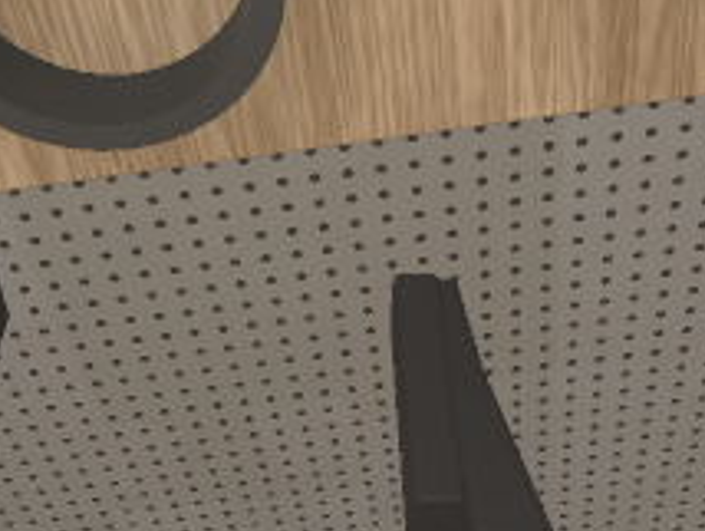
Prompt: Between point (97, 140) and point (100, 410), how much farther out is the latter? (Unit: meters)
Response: 1.07

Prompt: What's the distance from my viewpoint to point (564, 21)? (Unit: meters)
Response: 0.25

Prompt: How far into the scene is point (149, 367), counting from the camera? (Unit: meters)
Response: 1.25

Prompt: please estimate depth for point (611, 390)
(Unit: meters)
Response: 1.35

